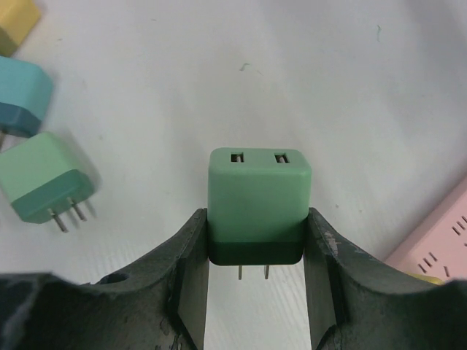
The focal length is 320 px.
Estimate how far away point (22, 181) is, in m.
0.186
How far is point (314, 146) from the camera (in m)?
0.258
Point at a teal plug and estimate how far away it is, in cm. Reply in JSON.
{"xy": [4, 92], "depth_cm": 19.6}
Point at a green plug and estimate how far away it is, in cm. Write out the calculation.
Pixel: (38, 169)
Edge pixels: (22, 142), (61, 212)
Apparent size = √((61 - 22)² + (212 - 142)²) = 80 px
Real size ≈ 4.8 cm
Depth = focal length × real size / apparent size = 320 × 4.8 / 80 = 19.2 cm
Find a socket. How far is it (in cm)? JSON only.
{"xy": [441, 251], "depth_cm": 23.0}
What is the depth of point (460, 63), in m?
0.307
